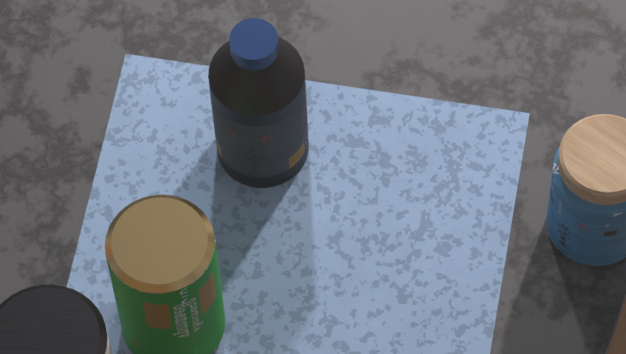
depth of the can at (165, 276)
(Unit: m) Answer in a sentence. Answer: In camera coordinates, the can at (165, 276) has a depth of 1.51 m.
distance from camera to pixel (114, 269)? (Unit: m) Answer in a sentence. Answer: The camera sees pixel (114, 269) at a depth of 1.51 m.
Give me the direct distance from the bottle at (259, 105) to the can at (165, 276). (Unit: m) Answer in a sentence. Answer: Between the bottle at (259, 105) and the can at (165, 276), the distance is 0.14 m.
The bottle at (259, 105) — depth? (Unit: m) Answer in a sentence. Answer: From the lens, the bottle at (259, 105) is about 1.58 m away.
